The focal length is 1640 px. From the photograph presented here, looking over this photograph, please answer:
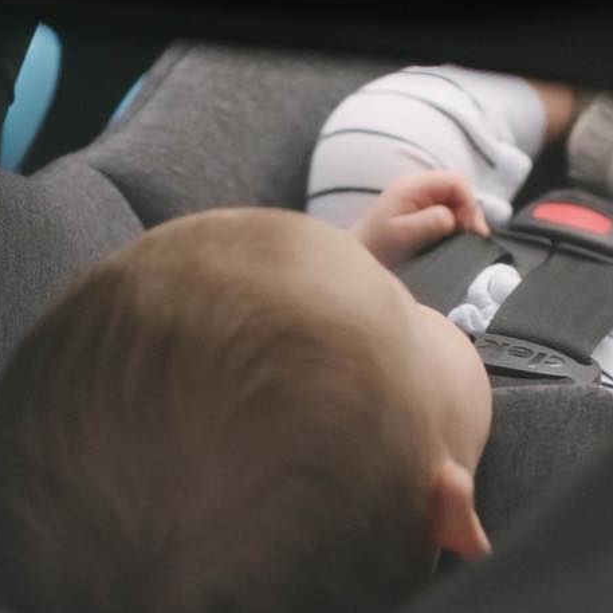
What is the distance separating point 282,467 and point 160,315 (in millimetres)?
92

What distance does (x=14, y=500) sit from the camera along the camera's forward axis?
21.7 inches

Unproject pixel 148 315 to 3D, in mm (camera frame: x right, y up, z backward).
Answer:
(-55, -3, -566)

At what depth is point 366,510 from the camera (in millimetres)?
518

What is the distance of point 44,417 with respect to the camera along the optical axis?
55 centimetres

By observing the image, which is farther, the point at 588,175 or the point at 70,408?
the point at 588,175

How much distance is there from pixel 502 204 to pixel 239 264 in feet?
1.35

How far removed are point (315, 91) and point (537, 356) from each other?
33 centimetres

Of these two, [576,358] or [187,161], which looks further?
[187,161]

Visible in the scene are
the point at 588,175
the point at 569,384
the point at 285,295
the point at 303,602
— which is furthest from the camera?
the point at 588,175

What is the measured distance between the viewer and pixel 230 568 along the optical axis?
1.58 feet

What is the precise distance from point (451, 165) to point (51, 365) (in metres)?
0.46

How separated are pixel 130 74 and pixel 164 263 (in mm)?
550

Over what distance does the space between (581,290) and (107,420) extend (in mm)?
403

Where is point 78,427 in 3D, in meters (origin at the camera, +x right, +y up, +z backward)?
(-0.08, -0.04, -0.54)

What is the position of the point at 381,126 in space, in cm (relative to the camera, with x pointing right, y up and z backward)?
(5, 11, -99)

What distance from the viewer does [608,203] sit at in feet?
3.14

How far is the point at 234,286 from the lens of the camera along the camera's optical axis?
573 millimetres

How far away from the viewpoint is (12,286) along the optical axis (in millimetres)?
761

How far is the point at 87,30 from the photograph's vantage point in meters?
0.40

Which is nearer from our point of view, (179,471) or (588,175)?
(179,471)

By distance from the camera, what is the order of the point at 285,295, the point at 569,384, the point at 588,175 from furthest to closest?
1. the point at 588,175
2. the point at 569,384
3. the point at 285,295

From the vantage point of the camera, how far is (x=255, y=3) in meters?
0.35
